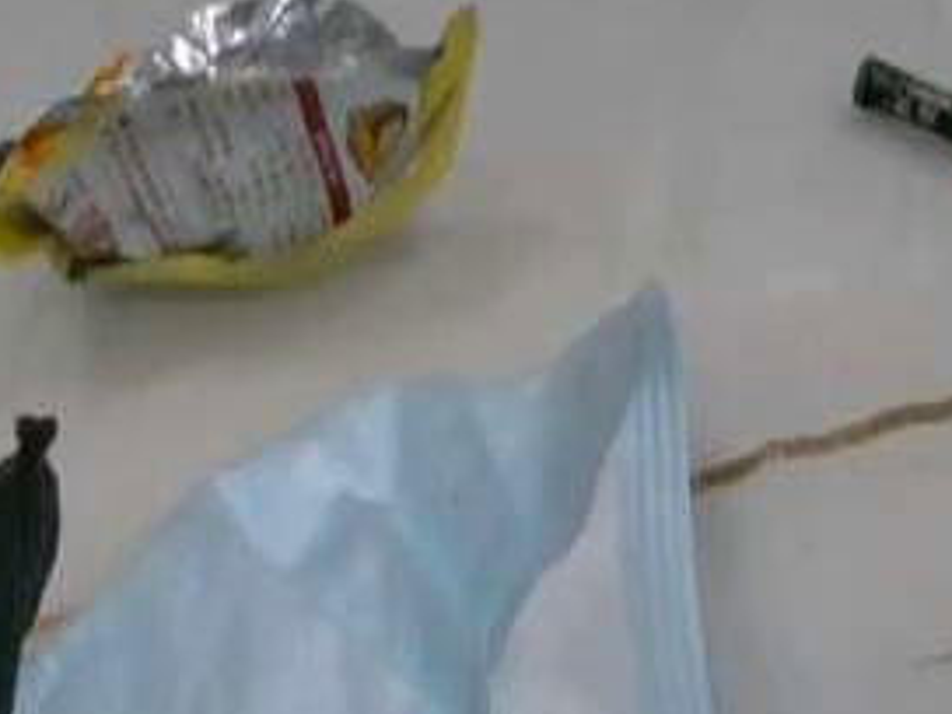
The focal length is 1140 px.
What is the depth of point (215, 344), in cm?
26.8
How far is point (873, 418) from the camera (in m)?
0.23
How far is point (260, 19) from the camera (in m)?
0.24
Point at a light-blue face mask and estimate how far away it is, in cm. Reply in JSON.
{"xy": [386, 687], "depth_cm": 19.1}
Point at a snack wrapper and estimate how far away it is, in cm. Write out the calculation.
Position in the image: (257, 145)
Opposite edges: (22, 134), (456, 134)
Apparent size = 456 − 22 = 434 px
True size ≈ 9.5 cm
Distance = focal length × true size ÷ apparent size = 1140 × 9.5 ÷ 434 = 25.0 cm
